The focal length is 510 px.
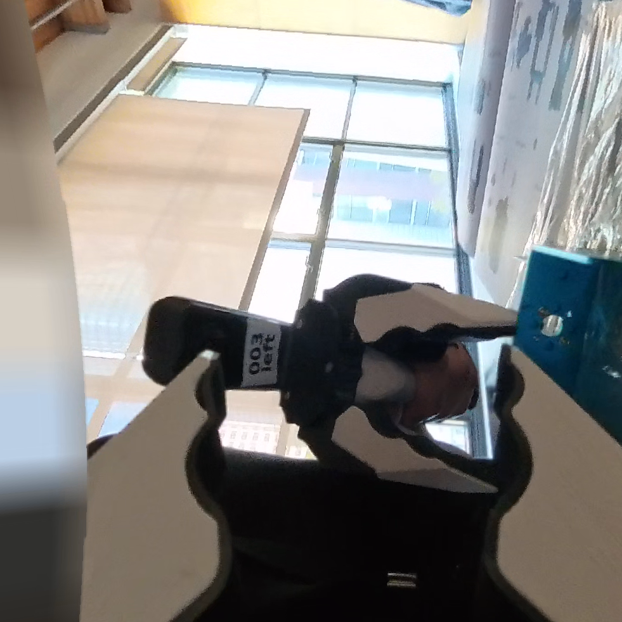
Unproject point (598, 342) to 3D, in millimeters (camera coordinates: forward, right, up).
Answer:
(166, 99, -12)

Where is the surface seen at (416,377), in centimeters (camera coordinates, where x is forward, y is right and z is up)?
(28.2, 6.1, -4.0)

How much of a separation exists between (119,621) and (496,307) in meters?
0.181

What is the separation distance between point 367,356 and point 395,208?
332.3cm

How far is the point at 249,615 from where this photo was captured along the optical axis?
22.8 cm

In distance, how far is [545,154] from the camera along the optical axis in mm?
259

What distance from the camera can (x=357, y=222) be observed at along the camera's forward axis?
338.4 centimetres

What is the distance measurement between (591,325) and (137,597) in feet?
0.545

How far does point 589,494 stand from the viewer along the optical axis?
0.076 meters

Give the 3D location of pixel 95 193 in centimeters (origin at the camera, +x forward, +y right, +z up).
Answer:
(310.7, -115.4, 59.0)

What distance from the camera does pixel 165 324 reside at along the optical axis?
0.843ft

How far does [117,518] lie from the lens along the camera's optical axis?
7.9 cm

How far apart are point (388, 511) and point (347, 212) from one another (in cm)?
327.2

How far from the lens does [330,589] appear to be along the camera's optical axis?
0.778ft

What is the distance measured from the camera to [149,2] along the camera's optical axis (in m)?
5.355

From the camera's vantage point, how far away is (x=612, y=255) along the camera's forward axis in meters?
0.165
